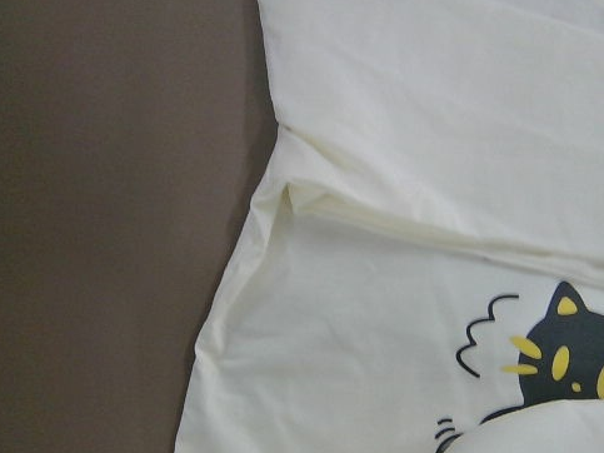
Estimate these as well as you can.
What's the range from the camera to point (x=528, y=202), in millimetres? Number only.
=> 345
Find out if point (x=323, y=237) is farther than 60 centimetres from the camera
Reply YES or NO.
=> NO
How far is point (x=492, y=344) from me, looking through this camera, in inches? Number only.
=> 13.1
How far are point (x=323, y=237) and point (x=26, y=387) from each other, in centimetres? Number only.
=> 17.7
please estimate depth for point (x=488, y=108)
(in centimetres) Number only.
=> 34.7
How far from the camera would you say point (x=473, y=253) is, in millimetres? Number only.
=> 339
